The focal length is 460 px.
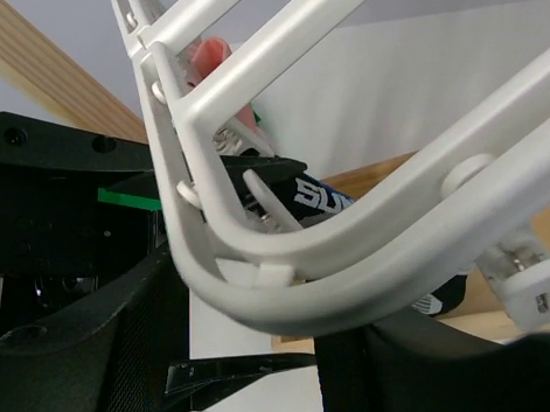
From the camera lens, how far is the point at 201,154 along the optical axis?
0.421 ft

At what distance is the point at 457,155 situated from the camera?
3.50 inches

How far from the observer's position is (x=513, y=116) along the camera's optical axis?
89 mm

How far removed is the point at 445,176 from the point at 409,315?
1.09 inches

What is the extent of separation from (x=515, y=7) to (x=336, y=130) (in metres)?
0.309

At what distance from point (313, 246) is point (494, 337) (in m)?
0.470

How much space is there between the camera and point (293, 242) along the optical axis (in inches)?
3.54

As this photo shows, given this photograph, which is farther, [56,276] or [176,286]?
[56,276]

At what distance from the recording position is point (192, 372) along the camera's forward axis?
157 mm

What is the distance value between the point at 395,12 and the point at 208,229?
2.535ft

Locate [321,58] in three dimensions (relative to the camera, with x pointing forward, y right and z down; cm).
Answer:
(82.7, 8.4, -26.7)

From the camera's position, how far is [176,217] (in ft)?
0.357

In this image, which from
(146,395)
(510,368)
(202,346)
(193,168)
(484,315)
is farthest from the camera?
(202,346)

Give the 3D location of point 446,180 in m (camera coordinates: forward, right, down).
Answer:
(0.088, 0.032, -0.005)

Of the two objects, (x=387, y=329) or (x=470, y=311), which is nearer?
(x=387, y=329)

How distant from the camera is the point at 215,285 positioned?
0.089 m

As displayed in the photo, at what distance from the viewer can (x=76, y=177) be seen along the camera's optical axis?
0.183 m

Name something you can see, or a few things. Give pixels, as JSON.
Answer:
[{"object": "black sock", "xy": [336, 197]}]
